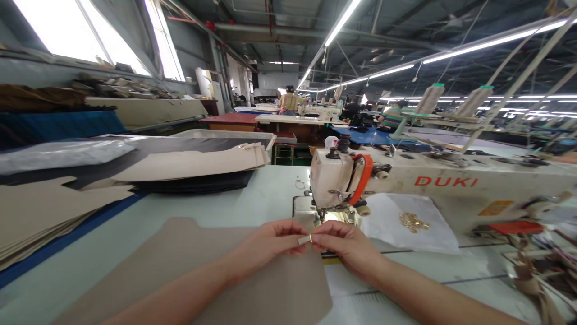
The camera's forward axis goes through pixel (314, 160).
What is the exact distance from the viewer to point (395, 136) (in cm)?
143.3

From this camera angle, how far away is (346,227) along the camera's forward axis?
0.24 metres

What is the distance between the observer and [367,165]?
0.538 ft

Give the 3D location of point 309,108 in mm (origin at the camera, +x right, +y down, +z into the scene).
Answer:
(-63, -949, 2001)

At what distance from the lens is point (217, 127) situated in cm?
165.4

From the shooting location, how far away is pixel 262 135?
5.203 ft

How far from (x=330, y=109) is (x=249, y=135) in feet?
3.82

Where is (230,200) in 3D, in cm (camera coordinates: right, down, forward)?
(-21.1, 13.8, 36.9)

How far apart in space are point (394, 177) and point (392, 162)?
0.100ft

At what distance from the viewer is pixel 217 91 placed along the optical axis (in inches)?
204.74

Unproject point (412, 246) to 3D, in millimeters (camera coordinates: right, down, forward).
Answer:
(183, 213, 268)

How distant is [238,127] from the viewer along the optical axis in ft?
5.57

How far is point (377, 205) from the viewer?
0.39m

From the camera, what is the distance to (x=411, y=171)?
213mm
